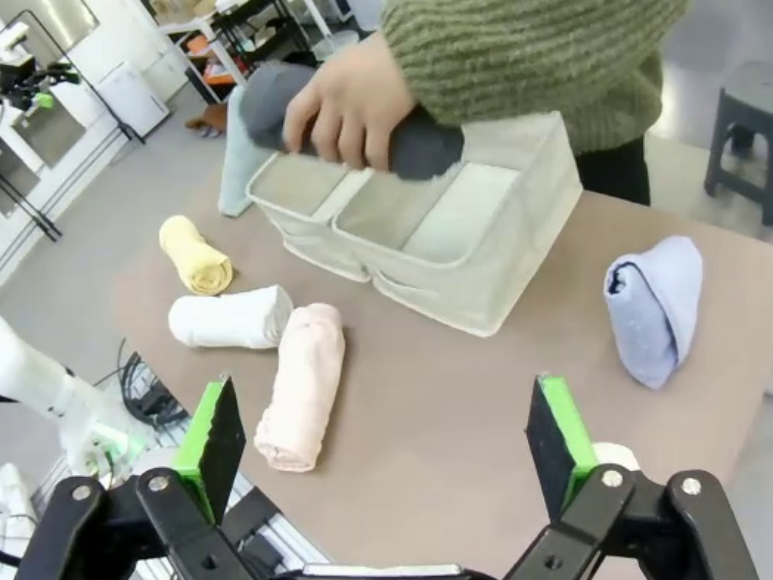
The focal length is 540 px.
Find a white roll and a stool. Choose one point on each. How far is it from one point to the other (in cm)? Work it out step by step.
White roll: pixel (251, 318), depth ≈ 76.0 cm
Stool: pixel (763, 99), depth ≈ 125.9 cm
Offset across the image ≈ 144.8 cm
Depth offset = 125.9 - 76.0 = 49.9 cm
Distance = sqrt(offset across the image^2 + depth offset^2) = sqrt(144.8^2 + 49.9^2) = 153.2 cm
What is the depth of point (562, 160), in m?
0.662
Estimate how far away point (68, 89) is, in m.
3.655
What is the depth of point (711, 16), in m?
2.185
